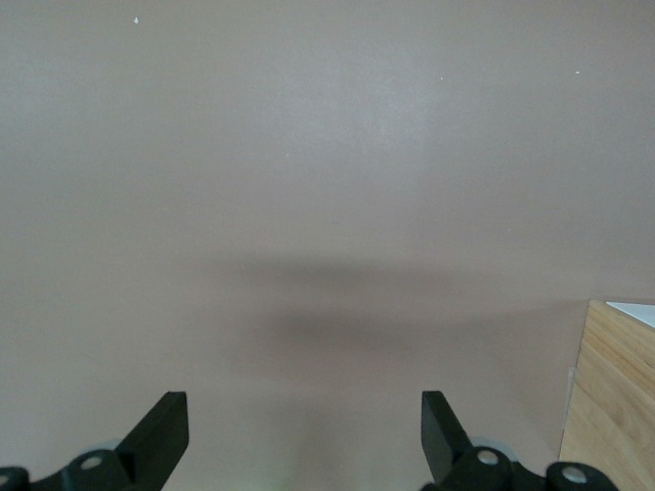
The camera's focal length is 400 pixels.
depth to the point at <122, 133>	21in
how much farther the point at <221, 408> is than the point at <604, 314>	4in
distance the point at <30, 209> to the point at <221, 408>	16in
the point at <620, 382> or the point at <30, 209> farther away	the point at <30, 209>
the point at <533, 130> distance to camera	20in
